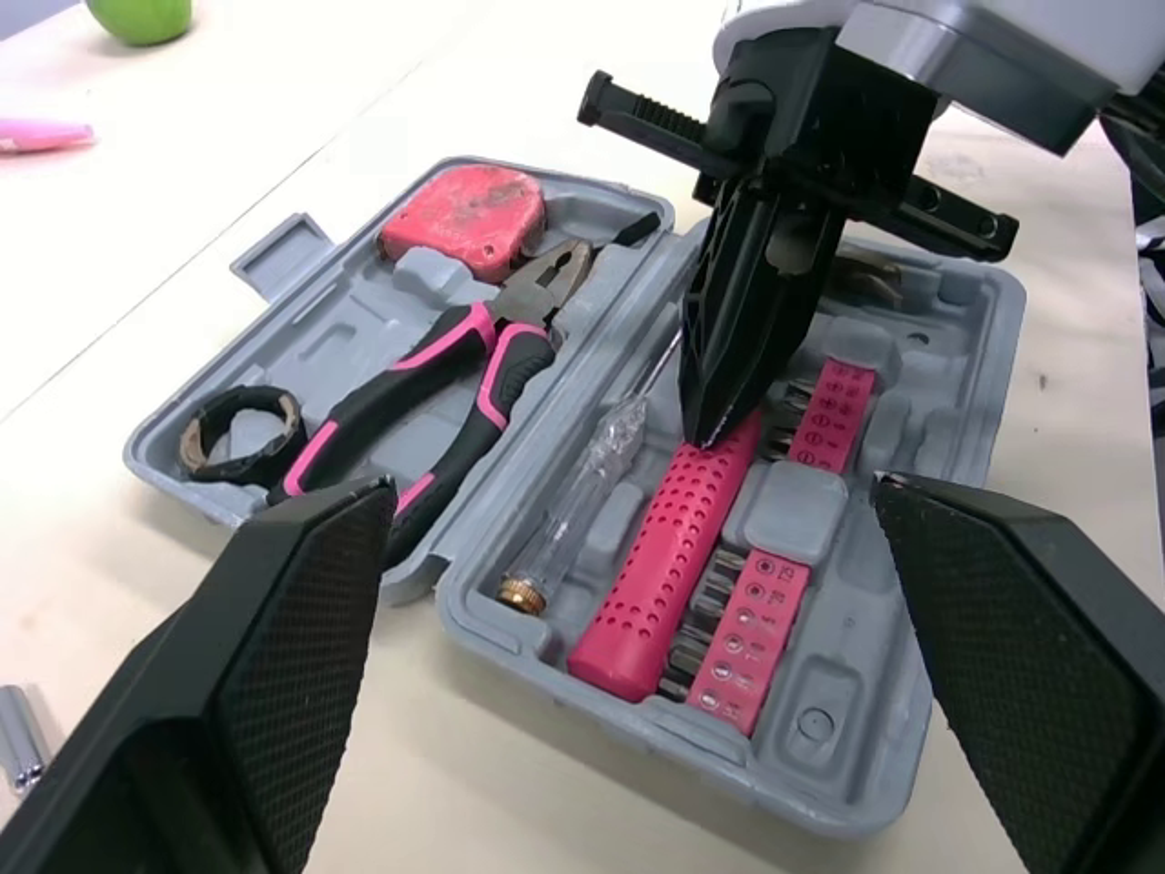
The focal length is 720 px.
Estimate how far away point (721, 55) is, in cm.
19.8
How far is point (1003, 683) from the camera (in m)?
0.072
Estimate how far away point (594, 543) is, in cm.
20.5
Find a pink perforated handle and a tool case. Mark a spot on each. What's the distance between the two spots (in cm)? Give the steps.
Pink perforated handle: at (663, 567), depth: about 18.5 cm
Tool case: at (830, 720), depth: about 17.1 cm
Gap across the image: about 5.2 cm
Depth gap = 18.5 - 17.1 = 1.4 cm
Total distance = sqrt(gap across the image^2 + depth gap^2) = sqrt(5.2^2 + 1.4^2) = 5.4 cm
